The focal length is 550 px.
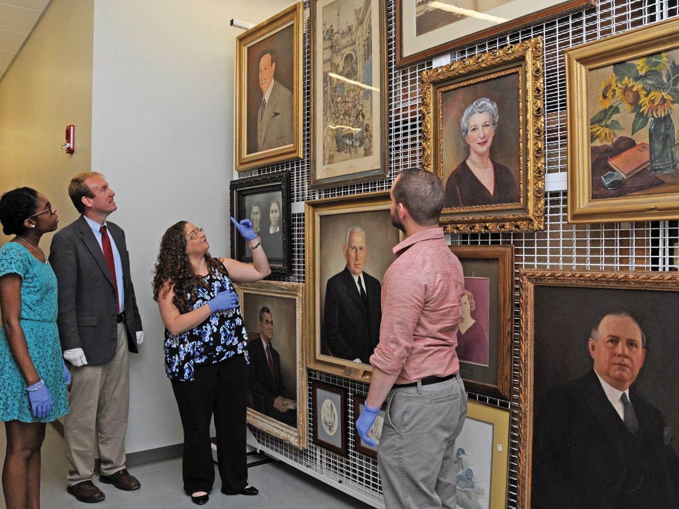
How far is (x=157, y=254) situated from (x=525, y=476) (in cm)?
319

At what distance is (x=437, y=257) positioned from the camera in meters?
2.13

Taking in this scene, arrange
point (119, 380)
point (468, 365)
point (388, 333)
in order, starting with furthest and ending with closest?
point (119, 380)
point (468, 365)
point (388, 333)

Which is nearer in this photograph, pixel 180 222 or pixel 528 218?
pixel 528 218

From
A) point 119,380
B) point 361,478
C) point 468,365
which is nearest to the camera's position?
point 468,365

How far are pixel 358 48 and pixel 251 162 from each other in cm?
139

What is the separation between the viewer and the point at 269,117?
4.04 metres

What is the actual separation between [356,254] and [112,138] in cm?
224

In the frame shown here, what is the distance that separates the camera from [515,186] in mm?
2400

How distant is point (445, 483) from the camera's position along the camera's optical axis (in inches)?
88.2

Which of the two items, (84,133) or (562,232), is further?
(84,133)

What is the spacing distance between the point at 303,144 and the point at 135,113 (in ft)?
5.00

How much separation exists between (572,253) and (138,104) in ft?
11.4

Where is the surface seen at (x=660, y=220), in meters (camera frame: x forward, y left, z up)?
(1.98, -1.16, 0.12)

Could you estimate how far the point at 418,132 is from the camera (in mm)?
2901

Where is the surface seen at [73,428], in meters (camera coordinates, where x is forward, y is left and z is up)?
(3.61, 1.75, -1.14)

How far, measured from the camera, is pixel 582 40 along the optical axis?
221 centimetres

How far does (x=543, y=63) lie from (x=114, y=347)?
3118mm

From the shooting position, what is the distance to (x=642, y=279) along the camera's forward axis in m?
1.99

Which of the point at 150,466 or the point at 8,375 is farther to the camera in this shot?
the point at 150,466

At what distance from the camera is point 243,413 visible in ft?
11.6

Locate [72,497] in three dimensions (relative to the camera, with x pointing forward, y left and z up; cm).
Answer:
(358, 174, -159)

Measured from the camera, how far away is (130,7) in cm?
429
